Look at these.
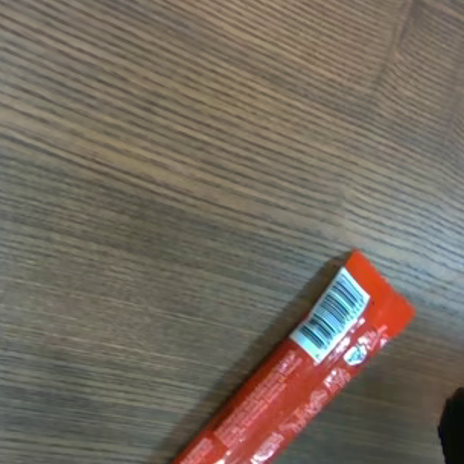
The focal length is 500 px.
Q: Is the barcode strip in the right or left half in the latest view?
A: Right.
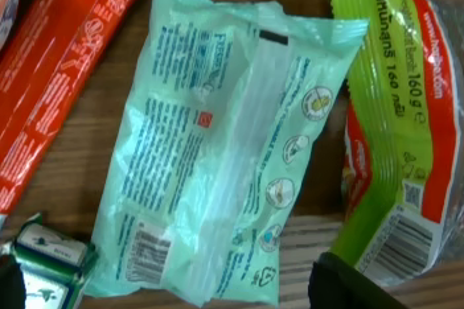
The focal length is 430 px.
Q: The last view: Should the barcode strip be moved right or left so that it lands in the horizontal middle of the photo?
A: Right.
